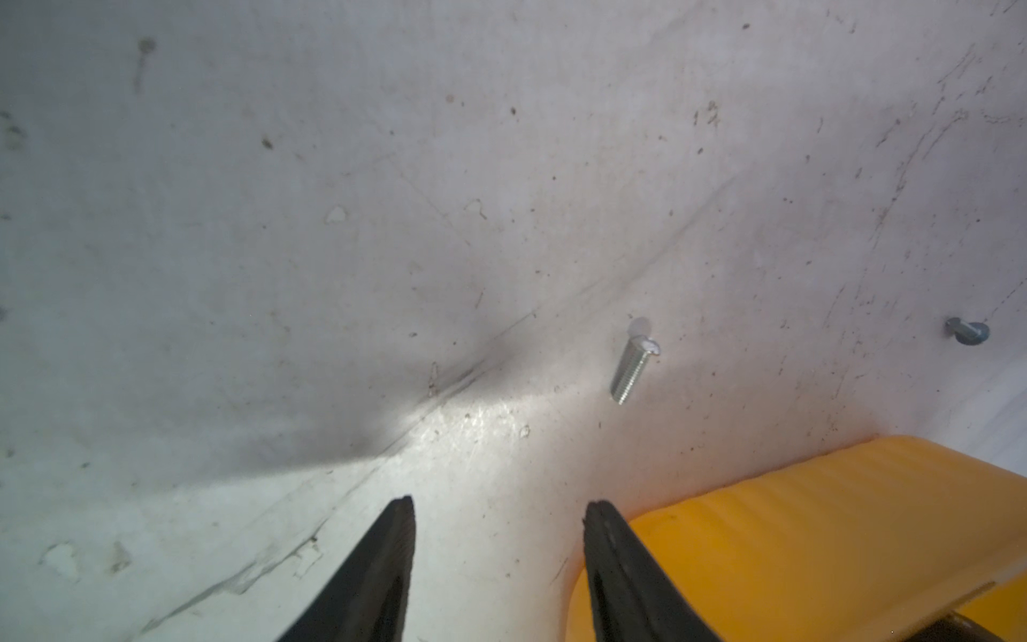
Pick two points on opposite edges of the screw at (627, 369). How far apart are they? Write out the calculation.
Actual size ~ 2.3 cm
Endpoints: (610, 393), (650, 338)
Size in the image = sqrt((650 - 610)**2 + (393 - 338)**2) = 68 px
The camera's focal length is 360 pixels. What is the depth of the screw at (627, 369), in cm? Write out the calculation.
Depth = focal length * actual size / size in the image = 360 * 2.3 / 68 = 12.2 cm
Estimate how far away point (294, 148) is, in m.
0.08
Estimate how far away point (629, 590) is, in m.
0.07
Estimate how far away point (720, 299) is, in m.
0.13
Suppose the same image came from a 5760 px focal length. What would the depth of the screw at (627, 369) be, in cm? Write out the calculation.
Depth = focal length * actual size / size in the image = 5760 * 2.3 / 68 = 194.8 cm
